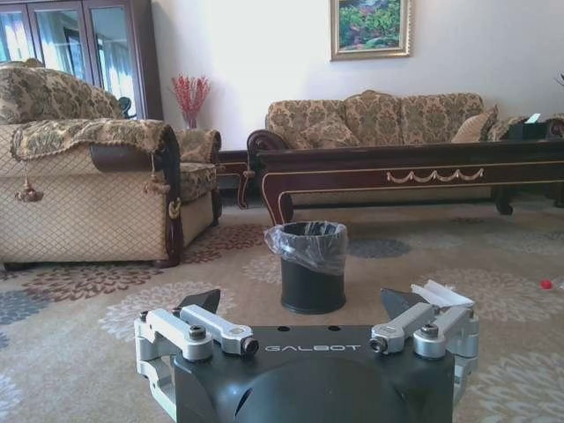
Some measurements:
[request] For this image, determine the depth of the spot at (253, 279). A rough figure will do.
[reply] 145 centimeters
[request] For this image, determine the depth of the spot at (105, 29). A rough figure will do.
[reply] 324 centimeters
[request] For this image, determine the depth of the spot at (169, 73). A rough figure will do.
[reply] 365 centimeters
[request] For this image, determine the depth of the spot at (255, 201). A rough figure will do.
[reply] 328 centimeters
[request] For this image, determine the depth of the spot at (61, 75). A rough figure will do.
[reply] 180 centimeters
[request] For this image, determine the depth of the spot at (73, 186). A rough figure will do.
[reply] 152 centimeters
